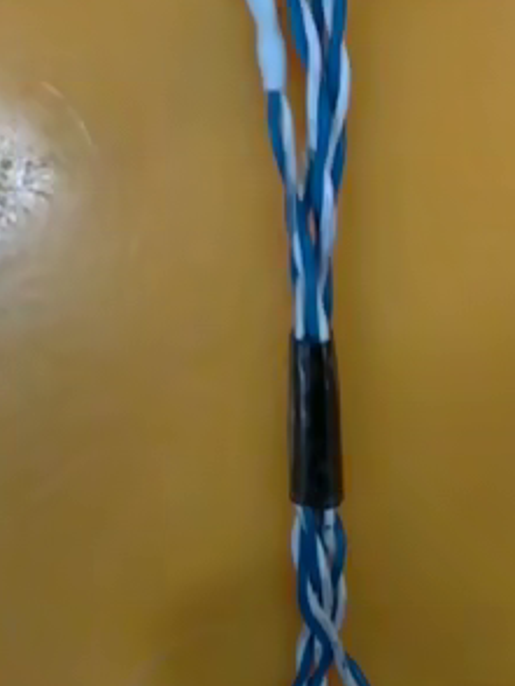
**Question:** the depth at the surface at [122, 402]?
**Answer:** The depth is 0.107 m.

**Question:** What is the depth value of the surface at [164, 533]?
**Answer:** I'd say 0.112 m.

**Question:** From the camera, how far is the surface at [106, 164]?
**Answer:** It's about 0.098 m away.

**Question:** Find the depth of the surface at [436, 661].
**Answer:** The camera is 0.112 m from the surface at [436, 661].

**Question:** What's the camera's distance to the surface at [415, 647]?
**Answer:** Roughly 0.112 m from the viewpoint.

**Question:** distance camera the surface at [374, 516]
**Answer:** Approximately 0.107 m.

**Question:** The surface at [490, 666] is how far from the camera?
**Answer:** It's about 0.111 m away.

